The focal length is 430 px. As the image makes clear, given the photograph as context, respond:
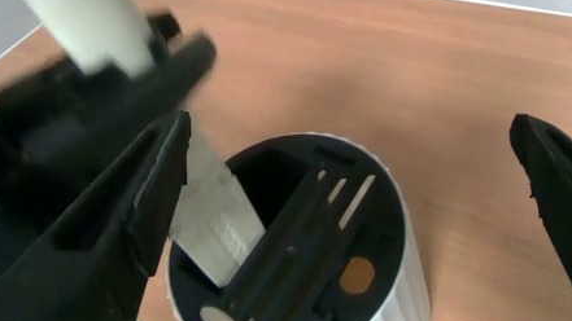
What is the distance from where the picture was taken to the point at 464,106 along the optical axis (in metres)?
0.53

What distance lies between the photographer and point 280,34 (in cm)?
74.2

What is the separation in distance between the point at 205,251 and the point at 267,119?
1.323 feet

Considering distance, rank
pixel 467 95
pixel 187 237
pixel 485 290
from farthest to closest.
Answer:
pixel 467 95 → pixel 485 290 → pixel 187 237

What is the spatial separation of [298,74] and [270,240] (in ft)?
1.47

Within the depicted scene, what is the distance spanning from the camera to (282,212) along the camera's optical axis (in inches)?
10.35

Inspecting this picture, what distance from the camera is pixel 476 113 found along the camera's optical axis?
0.51 m

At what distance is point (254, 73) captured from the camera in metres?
0.70

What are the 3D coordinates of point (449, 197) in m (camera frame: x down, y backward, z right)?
(0.041, -0.461, 0.182)

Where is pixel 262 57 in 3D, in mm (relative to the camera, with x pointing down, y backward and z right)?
(-176, -717, -39)

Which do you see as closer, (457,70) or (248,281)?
(248,281)

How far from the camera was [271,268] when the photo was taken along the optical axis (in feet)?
0.80

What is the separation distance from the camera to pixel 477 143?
48.8cm

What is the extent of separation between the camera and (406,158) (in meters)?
0.51

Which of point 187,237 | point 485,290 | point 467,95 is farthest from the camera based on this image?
point 467,95

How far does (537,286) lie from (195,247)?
1.082 ft

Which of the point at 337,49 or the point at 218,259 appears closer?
the point at 218,259

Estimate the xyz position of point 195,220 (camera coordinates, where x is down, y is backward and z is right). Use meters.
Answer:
(0.030, -0.222, -0.045)

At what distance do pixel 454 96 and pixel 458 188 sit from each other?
142 millimetres

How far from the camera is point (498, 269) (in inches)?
15.85

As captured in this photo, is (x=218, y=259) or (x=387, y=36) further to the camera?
(x=387, y=36)

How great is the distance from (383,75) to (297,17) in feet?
0.78

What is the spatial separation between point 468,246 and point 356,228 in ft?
0.78
